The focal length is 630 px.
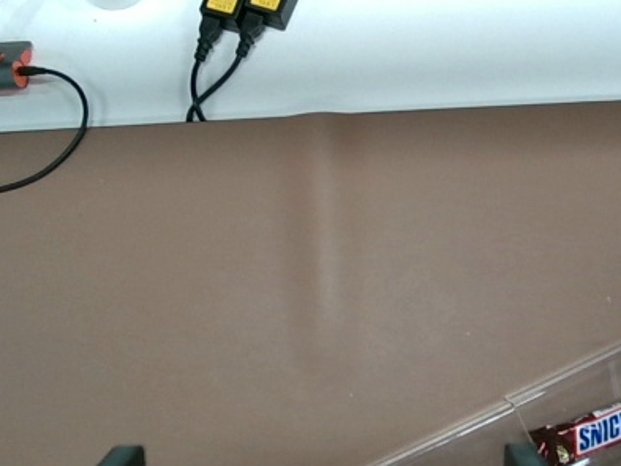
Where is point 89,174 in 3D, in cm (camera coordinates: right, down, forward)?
(-22.5, -6.0, 67.1)

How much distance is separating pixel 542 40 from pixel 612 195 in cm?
18.1

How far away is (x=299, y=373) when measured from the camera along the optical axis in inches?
22.86

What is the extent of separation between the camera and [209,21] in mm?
650

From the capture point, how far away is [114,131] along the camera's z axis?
68.8cm

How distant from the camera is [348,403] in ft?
1.866

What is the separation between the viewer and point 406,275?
0.598 meters

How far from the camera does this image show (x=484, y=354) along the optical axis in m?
0.568

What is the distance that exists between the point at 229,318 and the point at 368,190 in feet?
0.610

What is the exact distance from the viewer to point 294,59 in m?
0.668

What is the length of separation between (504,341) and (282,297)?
21.4cm

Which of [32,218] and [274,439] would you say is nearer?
[274,439]

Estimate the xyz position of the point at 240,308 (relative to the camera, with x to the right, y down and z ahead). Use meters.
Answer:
(-0.065, 0.072, 0.602)

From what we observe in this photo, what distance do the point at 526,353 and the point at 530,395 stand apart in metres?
0.038

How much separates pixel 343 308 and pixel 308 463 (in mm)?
142

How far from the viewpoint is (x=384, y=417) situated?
562 mm

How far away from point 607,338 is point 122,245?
47.2cm

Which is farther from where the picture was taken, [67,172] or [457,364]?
[67,172]

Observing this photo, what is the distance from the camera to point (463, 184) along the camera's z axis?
0.628 metres

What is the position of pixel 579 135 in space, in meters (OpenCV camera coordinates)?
(0.283, -0.104, 0.638)

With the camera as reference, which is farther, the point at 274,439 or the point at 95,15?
the point at 95,15
